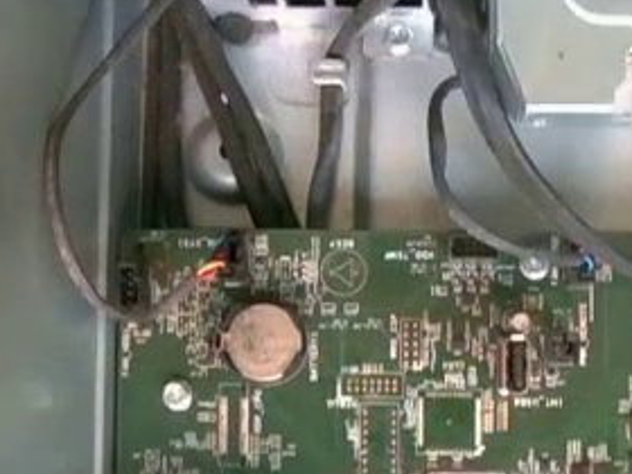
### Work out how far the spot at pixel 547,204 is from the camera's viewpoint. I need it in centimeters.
Close to 18.6 cm.

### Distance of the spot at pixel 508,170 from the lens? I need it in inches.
Around 7.1 in.

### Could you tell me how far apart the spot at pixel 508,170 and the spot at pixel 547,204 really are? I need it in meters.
roughly 0.013 m

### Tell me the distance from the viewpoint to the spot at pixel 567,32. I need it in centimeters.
I'd say 15.8 cm.

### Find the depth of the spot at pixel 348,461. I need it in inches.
I'd say 9.1 in.

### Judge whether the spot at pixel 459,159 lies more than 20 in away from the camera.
no

